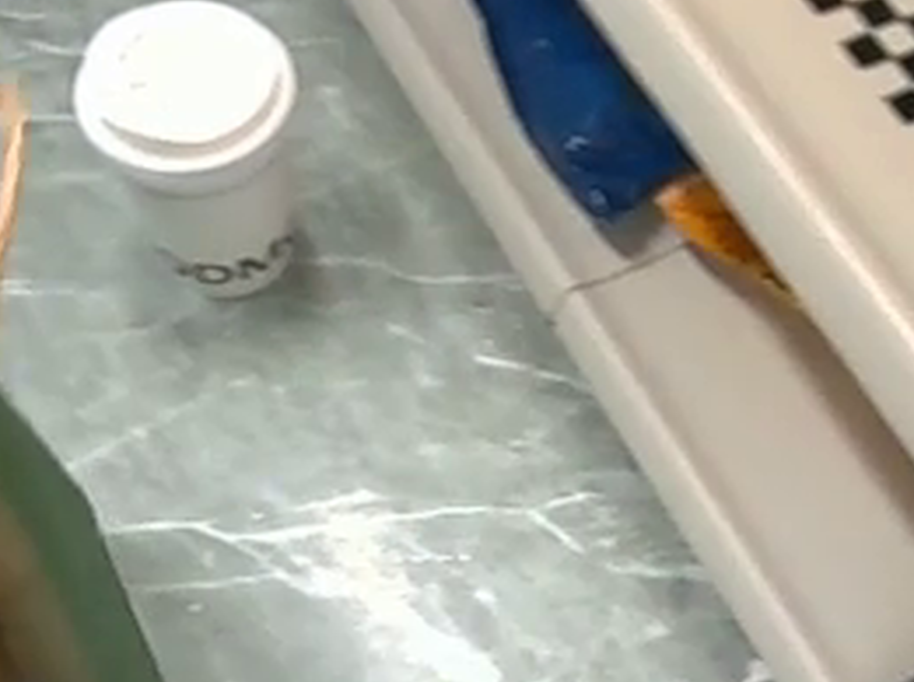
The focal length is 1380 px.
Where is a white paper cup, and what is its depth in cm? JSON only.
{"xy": [187, 85], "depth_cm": 55.7}
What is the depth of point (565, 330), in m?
0.636
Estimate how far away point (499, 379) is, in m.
0.643
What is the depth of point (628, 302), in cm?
63.1
